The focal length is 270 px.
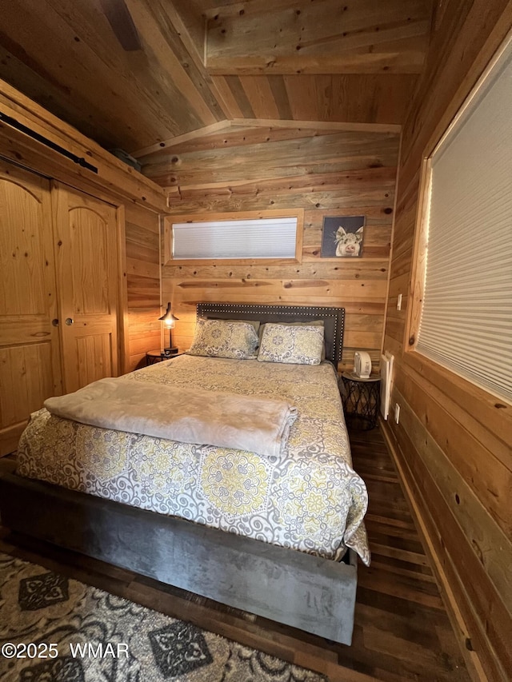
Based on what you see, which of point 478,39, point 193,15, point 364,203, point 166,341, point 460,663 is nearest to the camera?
point 460,663

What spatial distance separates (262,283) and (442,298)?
6.14ft

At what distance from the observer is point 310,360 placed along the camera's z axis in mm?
2453

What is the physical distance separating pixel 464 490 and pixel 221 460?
3.10ft

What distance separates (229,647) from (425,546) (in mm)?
1000

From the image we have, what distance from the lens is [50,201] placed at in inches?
85.8

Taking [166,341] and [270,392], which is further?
[166,341]

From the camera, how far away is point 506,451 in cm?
83

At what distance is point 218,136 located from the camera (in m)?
2.97

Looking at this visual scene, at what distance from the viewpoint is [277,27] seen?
1907 millimetres

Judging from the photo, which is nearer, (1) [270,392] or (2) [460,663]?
(2) [460,663]

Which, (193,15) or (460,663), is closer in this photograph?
(460,663)

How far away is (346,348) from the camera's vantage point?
2.88 metres

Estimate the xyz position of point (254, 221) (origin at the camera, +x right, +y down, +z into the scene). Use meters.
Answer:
(-0.01, -1.32, 3.01)

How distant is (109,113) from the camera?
2.49 m

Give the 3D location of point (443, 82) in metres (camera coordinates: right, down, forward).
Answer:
(1.04, -1.44, 1.52)

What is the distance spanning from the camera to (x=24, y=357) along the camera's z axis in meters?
2.10

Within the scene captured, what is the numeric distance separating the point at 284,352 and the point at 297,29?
234cm

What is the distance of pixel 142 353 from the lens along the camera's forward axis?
10.6 ft

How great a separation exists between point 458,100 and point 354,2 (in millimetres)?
1183

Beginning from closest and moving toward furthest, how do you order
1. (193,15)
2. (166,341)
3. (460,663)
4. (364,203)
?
(460,663) < (193,15) < (364,203) < (166,341)

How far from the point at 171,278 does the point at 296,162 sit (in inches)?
74.1

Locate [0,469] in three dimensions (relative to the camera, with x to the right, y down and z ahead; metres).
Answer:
(-1.21, 0.61, 1.30)
